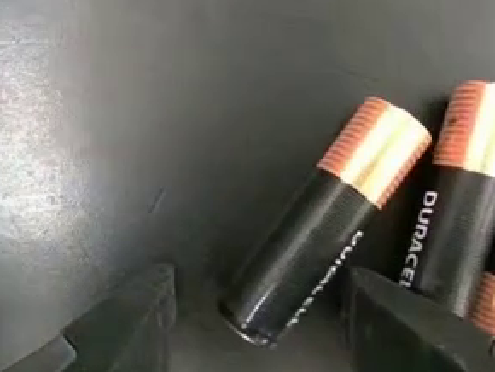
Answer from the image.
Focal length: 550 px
(1) How big is the dark battery located at <376, 151> along its longest side? A rough figure will do.
Solution: 0.05 m.
(2) Find the distance between the dark battery located at <376, 151> and the camera. A rough figure will do.
Solution: 0.10 m.
